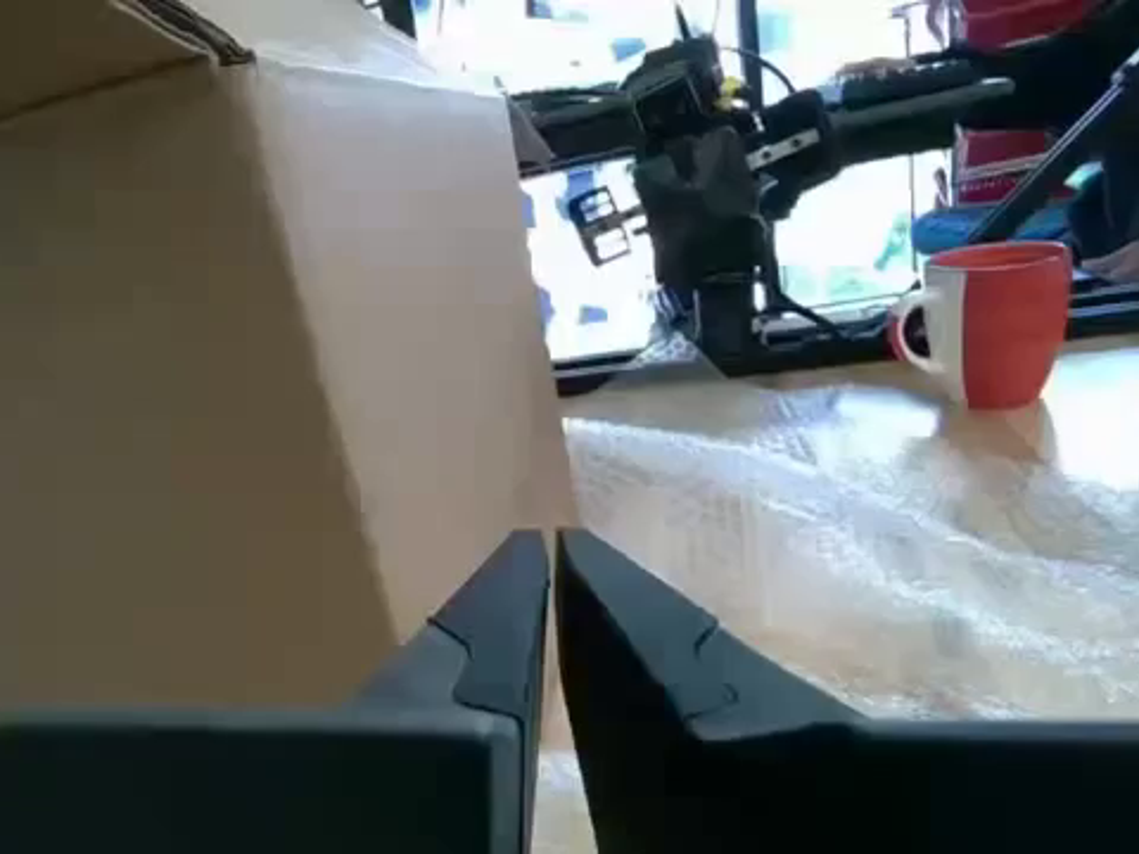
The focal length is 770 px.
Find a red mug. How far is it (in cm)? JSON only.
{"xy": [993, 297], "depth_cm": 50.1}
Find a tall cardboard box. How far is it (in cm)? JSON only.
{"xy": [138, 440], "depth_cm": 19.9}
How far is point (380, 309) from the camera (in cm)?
21.8
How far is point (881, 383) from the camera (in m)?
0.617
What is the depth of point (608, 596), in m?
0.082
